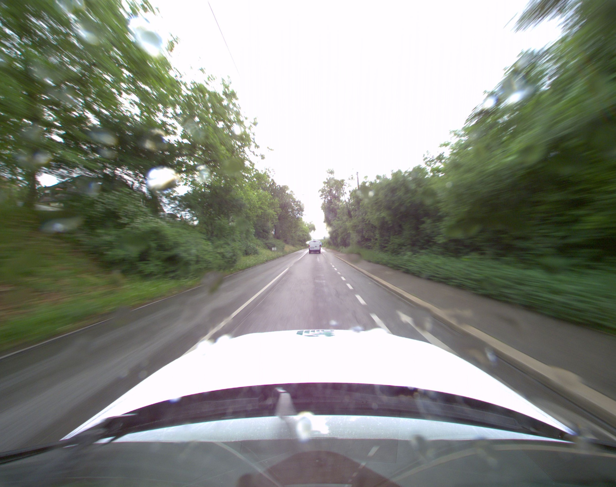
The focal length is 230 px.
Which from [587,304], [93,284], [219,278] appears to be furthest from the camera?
[219,278]

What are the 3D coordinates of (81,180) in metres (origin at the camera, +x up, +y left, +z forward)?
(2.72, 10.31, 10.29)

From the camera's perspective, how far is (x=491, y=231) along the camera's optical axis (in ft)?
22.5

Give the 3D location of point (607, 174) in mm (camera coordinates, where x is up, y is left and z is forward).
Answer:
(1154, -5097, 3979)

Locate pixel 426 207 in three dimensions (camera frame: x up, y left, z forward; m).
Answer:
(1.57, -5.27, 10.67)

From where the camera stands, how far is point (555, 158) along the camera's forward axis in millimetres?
4966

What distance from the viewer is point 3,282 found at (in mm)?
5817

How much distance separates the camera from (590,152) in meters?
4.10

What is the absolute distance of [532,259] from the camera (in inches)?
215

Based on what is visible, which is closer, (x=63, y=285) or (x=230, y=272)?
(x=63, y=285)

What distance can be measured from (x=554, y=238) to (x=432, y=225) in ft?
14.1

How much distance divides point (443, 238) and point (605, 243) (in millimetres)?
4152

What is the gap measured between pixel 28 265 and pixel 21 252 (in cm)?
71

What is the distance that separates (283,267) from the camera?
16.1m

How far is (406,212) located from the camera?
38.4 feet

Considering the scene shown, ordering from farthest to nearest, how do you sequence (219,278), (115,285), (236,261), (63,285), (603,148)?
1. (236,261)
2. (219,278)
3. (115,285)
4. (63,285)
5. (603,148)

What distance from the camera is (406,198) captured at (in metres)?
10.5

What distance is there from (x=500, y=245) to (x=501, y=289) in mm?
2782

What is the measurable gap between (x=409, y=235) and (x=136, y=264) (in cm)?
1181

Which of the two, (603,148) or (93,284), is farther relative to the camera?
(93,284)

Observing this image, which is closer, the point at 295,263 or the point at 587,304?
the point at 587,304

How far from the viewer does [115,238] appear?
9135 millimetres

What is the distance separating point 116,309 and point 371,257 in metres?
14.0
